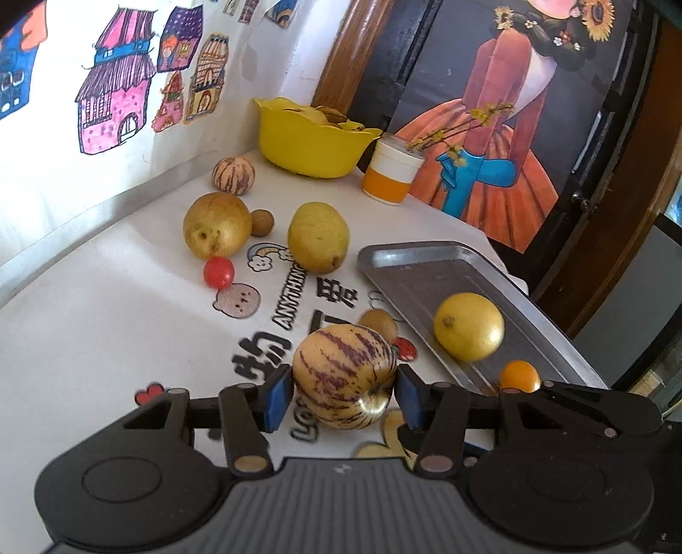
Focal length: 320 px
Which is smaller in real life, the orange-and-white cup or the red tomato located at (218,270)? the red tomato
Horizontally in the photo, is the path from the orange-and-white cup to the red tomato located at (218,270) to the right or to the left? left
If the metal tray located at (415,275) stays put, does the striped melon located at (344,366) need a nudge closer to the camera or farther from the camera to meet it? farther
